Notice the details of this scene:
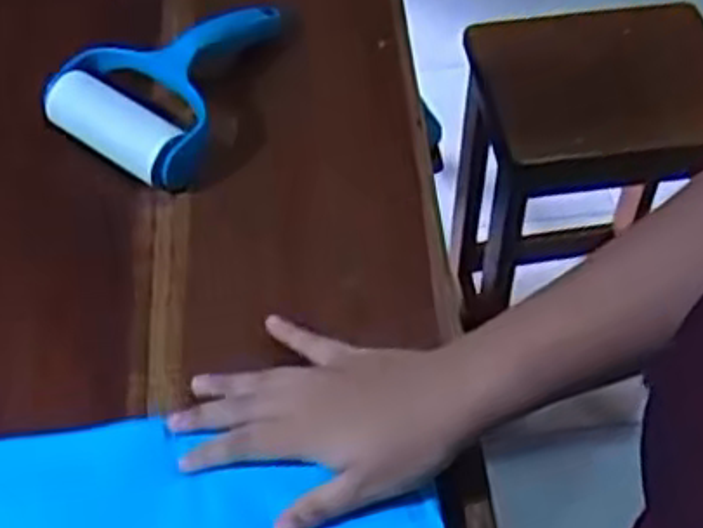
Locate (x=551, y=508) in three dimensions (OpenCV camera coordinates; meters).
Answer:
(0.232, 0.283, 1.236)

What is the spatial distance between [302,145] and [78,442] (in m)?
0.293

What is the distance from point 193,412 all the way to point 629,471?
78.8cm

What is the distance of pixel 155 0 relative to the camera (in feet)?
2.924

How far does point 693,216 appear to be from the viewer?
51.5 cm

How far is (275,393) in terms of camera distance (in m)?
0.597

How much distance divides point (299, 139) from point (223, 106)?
0.232 feet

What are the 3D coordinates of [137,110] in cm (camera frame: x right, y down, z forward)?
(-14.4, -10.4, 72.2)

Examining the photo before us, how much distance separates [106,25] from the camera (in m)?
0.885

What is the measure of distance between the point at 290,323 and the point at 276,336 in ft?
0.043

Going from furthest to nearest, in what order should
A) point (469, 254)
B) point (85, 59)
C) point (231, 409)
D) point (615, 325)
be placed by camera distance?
point (469, 254) → point (85, 59) → point (231, 409) → point (615, 325)

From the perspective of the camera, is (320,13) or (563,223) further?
(563,223)

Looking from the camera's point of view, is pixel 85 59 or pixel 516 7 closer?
pixel 85 59

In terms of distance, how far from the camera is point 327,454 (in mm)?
566

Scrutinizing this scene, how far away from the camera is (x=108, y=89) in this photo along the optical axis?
717mm

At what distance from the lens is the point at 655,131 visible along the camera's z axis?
119.2 cm

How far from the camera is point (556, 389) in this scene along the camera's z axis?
0.542 meters

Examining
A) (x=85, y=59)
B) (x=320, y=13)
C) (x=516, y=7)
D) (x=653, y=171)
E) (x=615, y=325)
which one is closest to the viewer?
(x=615, y=325)

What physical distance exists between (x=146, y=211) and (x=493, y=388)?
32.2cm

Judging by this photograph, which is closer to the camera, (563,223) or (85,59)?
(85,59)

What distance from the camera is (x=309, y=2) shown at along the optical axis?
827mm

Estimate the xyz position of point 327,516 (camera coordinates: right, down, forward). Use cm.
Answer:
(-1.3, 13.3, 56.2)

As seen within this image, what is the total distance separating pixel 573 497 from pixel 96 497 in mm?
780
